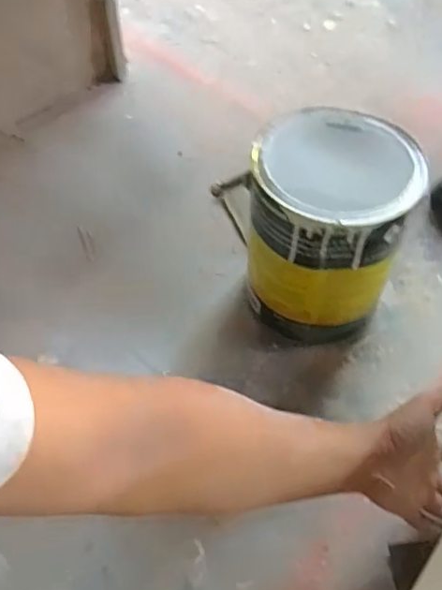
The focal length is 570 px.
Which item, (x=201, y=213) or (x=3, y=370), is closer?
(x=3, y=370)

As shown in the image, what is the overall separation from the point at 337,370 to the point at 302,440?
253 millimetres

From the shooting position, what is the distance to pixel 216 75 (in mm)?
995

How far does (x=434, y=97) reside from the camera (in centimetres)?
95.1

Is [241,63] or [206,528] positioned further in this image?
[241,63]

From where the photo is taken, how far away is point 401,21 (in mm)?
1039

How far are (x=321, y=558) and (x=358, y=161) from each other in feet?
1.302

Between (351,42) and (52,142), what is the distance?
21.16 inches

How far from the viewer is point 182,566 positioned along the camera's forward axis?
0.516 m

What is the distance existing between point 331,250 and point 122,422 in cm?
28.1

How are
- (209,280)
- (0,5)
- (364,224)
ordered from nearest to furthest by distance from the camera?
1. (364,224)
2. (209,280)
3. (0,5)

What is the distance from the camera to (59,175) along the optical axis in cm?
87.0

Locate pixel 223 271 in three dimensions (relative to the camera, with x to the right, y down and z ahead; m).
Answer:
(0.003, -0.028, 0.703)

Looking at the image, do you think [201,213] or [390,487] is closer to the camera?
[390,487]

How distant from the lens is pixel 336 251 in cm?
52.2

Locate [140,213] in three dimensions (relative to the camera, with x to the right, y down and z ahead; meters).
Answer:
(-0.113, -0.115, 0.826)

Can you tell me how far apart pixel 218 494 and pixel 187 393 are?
0.220 feet

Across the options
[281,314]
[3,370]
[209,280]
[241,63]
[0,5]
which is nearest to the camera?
[3,370]

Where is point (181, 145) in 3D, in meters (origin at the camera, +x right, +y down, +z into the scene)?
(-0.059, -0.222, 0.876)

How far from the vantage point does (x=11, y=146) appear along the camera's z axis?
0.873 meters

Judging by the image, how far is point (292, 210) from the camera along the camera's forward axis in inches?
19.93

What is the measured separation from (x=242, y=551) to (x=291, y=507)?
0.203 ft

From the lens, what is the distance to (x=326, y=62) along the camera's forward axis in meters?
0.992
